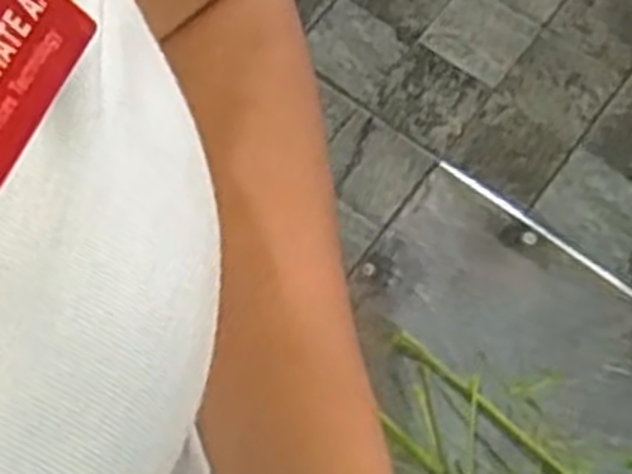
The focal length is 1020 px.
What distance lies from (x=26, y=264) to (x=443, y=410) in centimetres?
36.0

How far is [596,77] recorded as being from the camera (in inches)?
61.83

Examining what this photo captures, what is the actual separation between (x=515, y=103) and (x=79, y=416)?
141.0cm

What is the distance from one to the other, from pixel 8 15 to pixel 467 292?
1.265 ft

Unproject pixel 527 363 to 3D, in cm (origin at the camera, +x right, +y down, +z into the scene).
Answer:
(10.2, 6.1, 51.5)

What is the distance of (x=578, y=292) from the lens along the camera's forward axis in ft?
1.740

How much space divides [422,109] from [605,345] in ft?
3.365

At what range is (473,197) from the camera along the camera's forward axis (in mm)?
547

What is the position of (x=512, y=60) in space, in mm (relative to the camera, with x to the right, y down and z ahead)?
(292, -265, 1554)

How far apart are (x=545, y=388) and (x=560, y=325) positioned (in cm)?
3.3

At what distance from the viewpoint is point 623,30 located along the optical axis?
161.8 centimetres

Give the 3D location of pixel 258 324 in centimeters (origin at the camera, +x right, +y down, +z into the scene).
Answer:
(-1.7, 2.5, 29.6)

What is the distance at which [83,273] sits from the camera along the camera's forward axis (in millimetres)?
172

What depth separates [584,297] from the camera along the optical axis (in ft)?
1.739

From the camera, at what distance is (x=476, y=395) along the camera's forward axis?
0.491m

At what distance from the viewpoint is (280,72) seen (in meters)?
0.330

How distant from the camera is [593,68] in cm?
157.5
